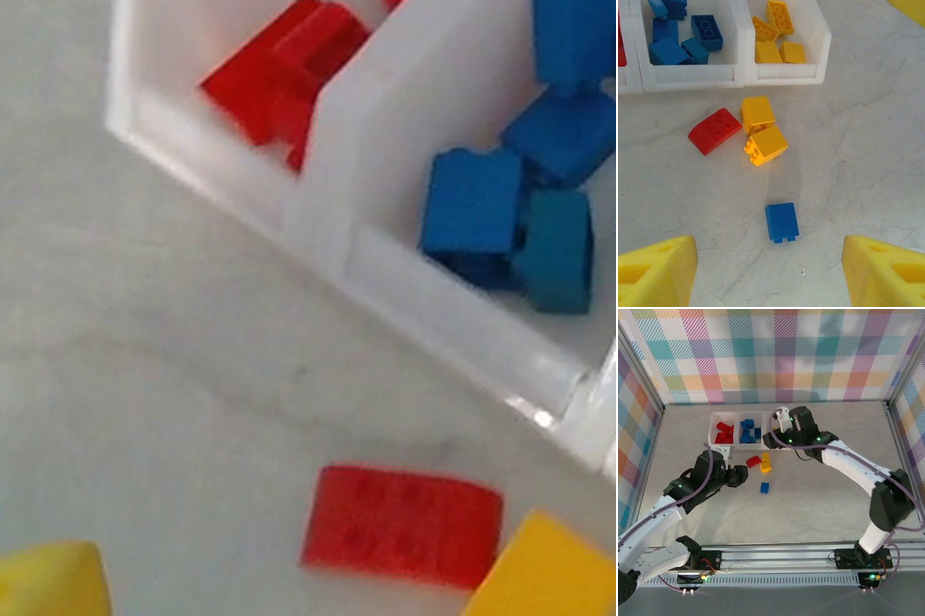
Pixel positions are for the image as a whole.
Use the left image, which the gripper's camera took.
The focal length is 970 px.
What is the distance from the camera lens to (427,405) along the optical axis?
33.9cm

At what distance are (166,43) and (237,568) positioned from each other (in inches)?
7.98

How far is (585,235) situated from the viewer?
30.9cm

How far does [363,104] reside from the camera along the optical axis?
0.999 ft

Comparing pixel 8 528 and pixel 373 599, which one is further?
pixel 8 528

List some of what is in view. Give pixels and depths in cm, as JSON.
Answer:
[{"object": "tray", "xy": [156, 3], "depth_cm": 37.4}, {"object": "red brick", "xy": [400, 523], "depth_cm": 30.4}]

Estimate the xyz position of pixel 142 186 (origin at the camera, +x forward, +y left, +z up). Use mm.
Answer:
(424, 71, 53)

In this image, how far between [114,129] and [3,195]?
79 millimetres

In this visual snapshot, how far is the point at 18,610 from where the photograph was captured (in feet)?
0.26

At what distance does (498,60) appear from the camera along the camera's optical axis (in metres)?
0.34

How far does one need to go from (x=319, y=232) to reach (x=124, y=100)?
0.11 metres

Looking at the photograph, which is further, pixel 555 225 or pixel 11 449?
pixel 11 449

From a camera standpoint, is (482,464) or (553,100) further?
(553,100)

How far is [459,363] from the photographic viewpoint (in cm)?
30.6

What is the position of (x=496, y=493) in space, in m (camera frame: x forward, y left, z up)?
(0.310, -0.060, -0.059)

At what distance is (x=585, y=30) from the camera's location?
1.070ft

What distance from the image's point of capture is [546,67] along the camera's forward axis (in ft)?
1.08

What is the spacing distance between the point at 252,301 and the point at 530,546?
0.494 ft
